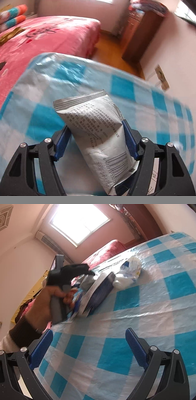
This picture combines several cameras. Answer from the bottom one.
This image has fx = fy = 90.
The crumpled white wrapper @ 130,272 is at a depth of 20.1 cm.
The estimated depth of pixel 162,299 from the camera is 12.5 cm.
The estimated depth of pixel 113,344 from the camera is 13.7 cm.
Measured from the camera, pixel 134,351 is 8.3 cm away.
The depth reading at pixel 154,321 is 11.5 cm.
